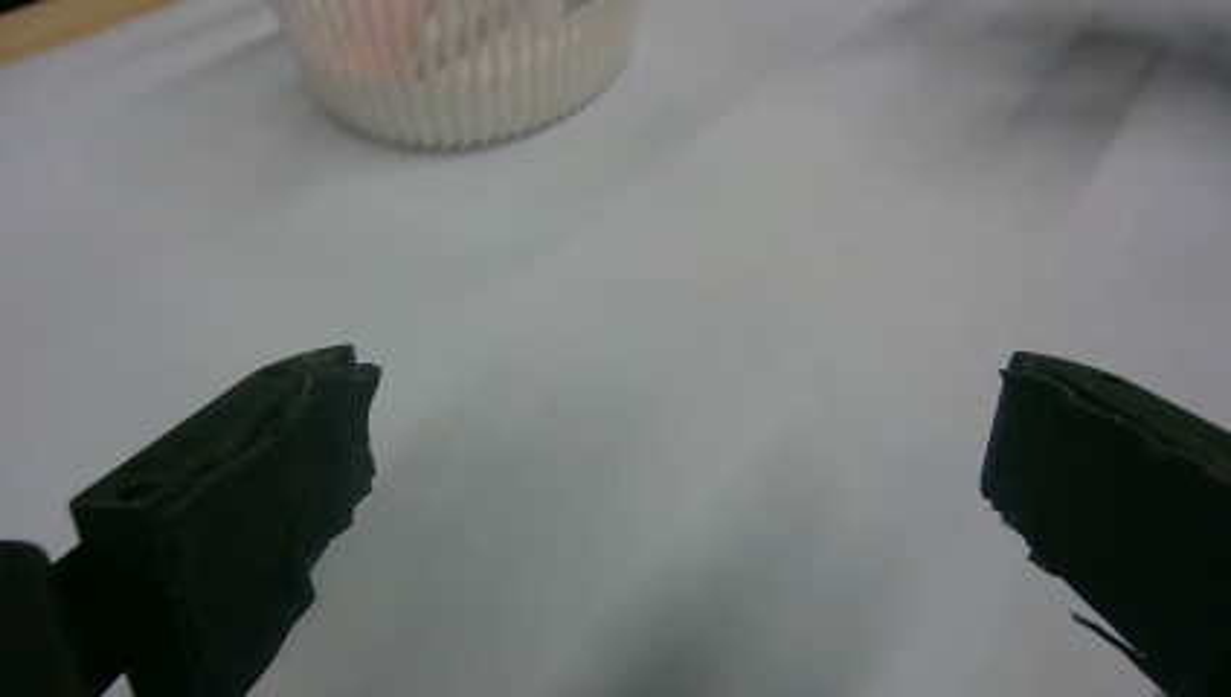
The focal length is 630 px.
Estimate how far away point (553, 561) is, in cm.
15.8
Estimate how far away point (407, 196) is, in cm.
23.5
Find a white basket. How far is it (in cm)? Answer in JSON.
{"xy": [442, 74], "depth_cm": 22.2}
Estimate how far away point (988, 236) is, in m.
0.234
